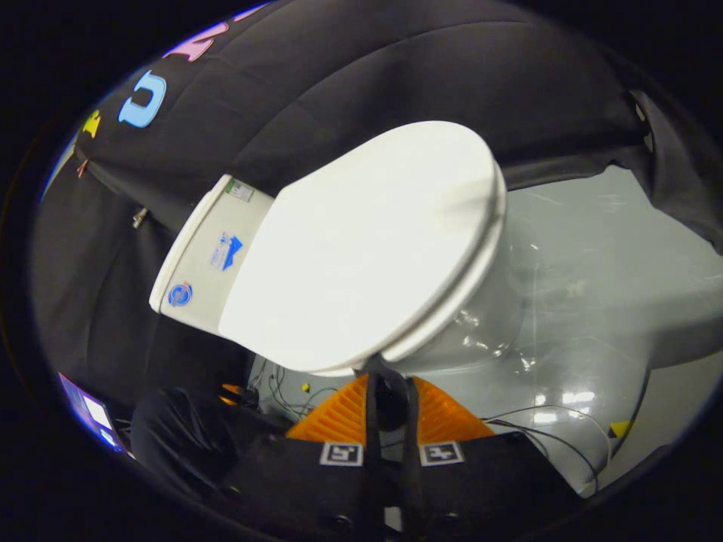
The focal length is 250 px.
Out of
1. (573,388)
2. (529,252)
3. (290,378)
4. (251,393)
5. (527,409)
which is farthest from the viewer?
(251,393)

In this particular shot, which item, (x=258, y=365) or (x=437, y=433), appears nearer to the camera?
(x=437, y=433)

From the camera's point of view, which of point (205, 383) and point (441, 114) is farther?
point (205, 383)

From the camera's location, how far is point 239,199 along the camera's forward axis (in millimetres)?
497

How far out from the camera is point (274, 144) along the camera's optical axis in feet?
1.923

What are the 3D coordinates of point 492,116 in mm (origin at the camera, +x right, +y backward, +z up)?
(270, -382, 401)

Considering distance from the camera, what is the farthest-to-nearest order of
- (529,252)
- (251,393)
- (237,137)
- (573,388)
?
1. (251,393)
2. (237,137)
3. (529,252)
4. (573,388)

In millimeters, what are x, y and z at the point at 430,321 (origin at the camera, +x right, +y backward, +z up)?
(41, -140, -35)

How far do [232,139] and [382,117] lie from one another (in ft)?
1.496

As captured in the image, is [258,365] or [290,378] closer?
[290,378]

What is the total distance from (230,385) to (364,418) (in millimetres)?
1587

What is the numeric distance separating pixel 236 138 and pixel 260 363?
129.7cm

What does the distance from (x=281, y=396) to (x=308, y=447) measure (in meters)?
1.153

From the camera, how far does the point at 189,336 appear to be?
3.441 feet

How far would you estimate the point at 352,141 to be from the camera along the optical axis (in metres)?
0.551

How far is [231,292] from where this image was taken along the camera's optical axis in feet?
1.426

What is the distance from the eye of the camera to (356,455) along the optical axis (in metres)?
0.060

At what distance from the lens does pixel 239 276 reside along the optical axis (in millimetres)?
440

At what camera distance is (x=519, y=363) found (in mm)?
363

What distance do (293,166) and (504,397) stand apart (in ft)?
2.808

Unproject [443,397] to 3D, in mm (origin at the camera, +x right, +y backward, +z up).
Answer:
(39, -103, -73)

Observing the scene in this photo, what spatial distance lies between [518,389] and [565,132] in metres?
0.664

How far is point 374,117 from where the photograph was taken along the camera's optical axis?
0.472 meters
